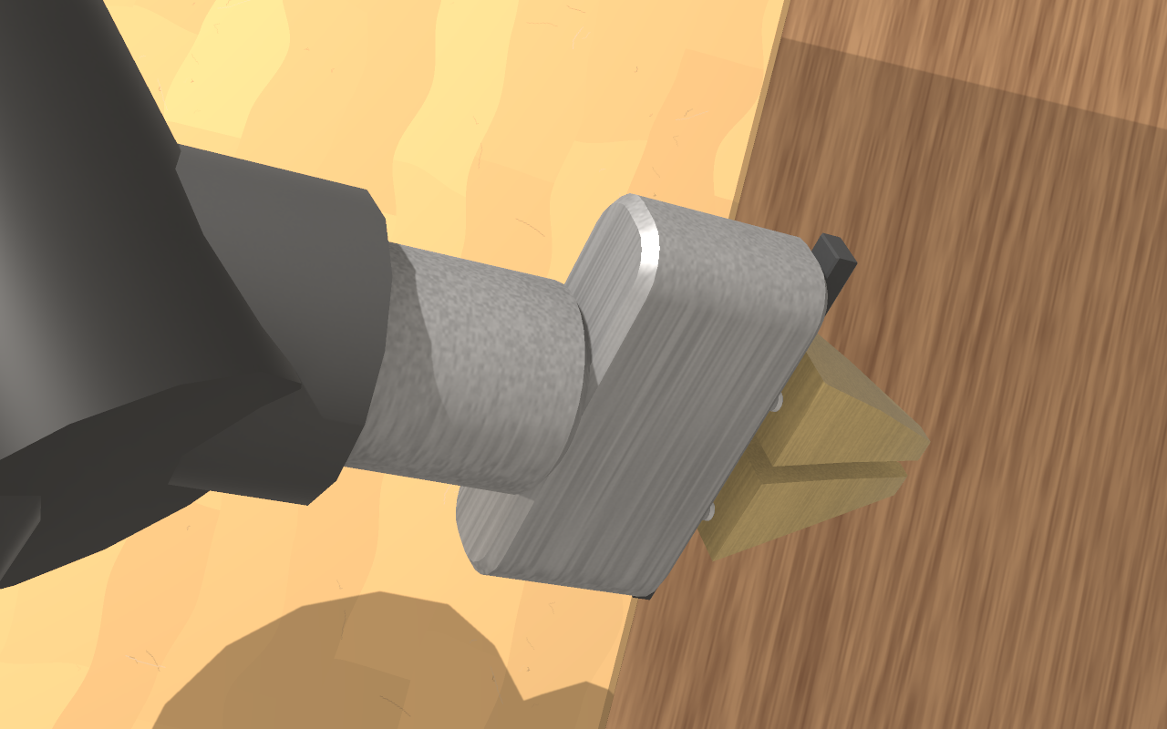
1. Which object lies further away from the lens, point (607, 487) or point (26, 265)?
Point (607, 487)
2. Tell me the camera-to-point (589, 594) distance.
53.1 cm
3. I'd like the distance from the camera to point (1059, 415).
144.1 cm
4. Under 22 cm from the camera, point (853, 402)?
No
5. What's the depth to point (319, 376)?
34.4 cm
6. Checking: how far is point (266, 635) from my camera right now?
52.8 cm
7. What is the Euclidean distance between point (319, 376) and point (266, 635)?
20.4 cm
